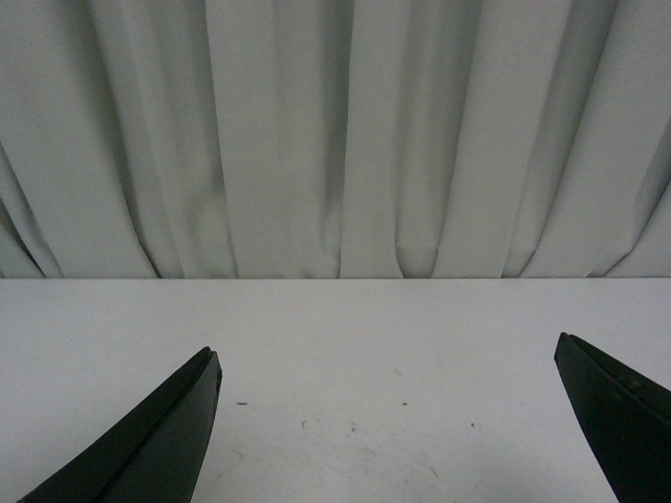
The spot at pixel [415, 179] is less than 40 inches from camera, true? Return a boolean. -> True
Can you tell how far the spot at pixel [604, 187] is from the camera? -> Roughly 18.7 inches.
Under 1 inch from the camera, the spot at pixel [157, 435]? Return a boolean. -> False
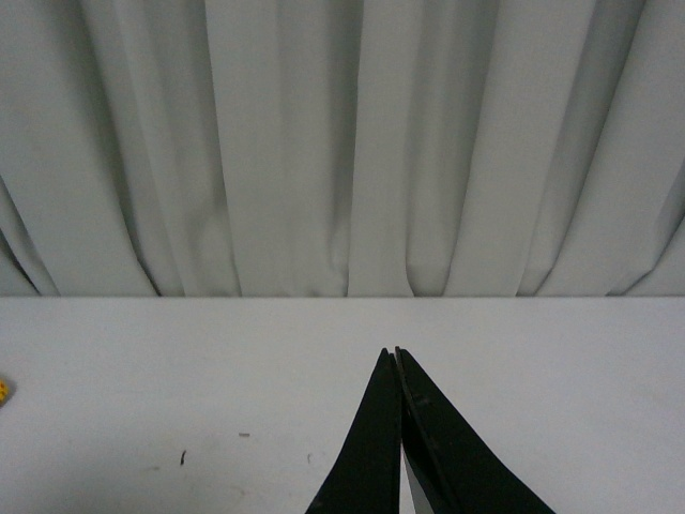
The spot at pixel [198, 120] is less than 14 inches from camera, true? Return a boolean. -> False
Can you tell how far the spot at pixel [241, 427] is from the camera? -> Roughly 16.0 inches.
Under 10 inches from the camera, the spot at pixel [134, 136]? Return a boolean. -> False
